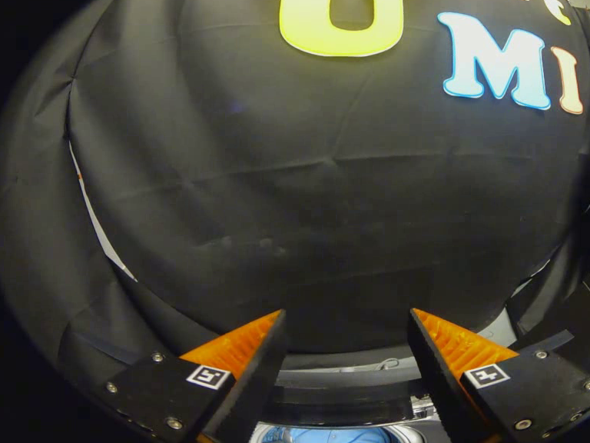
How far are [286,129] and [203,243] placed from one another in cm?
35.7

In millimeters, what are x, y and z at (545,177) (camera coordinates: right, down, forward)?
(785, -163, 489)

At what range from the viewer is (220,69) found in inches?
15.90

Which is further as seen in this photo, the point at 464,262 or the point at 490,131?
the point at 464,262

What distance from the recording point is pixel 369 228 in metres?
0.63

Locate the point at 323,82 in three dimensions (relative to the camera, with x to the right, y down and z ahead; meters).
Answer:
(0.042, -0.332, 0.451)

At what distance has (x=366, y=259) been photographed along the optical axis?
0.68m

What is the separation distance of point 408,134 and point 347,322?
72.1cm

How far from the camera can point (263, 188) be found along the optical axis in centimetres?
55.9

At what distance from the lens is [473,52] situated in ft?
1.19

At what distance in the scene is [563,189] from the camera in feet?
1.61

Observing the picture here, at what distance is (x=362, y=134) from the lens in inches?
20.19

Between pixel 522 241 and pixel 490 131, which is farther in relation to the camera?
pixel 522 241

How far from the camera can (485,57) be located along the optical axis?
358 millimetres

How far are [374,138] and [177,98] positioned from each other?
446 mm

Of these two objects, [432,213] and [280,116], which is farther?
[432,213]

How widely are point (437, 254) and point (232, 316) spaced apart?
67.2 cm

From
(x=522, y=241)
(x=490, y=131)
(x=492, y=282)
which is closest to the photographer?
(x=490, y=131)

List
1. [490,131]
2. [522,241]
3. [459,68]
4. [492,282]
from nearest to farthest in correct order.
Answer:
[459,68]
[490,131]
[522,241]
[492,282]

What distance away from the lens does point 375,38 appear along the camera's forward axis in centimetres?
38.7

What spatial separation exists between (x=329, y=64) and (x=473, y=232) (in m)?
0.66

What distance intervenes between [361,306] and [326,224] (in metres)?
0.37

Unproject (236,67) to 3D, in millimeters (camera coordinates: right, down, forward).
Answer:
(-141, -347, 409)
